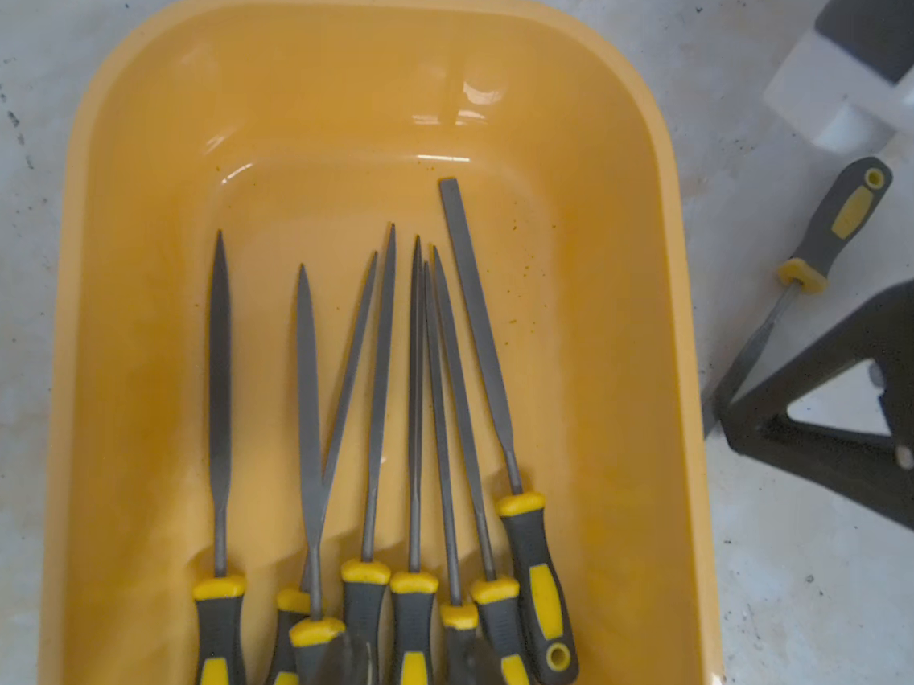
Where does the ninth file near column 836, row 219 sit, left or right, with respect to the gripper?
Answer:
right
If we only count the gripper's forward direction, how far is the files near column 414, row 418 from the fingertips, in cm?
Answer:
9.8 centimetres
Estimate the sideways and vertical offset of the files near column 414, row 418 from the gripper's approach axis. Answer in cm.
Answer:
right 1.0 centimetres / down 2.3 centimetres
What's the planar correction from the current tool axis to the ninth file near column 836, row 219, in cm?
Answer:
right 18.0 centimetres / up 3.1 centimetres
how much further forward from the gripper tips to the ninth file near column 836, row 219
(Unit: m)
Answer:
0.151 metres
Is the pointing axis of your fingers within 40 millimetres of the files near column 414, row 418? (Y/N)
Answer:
Y
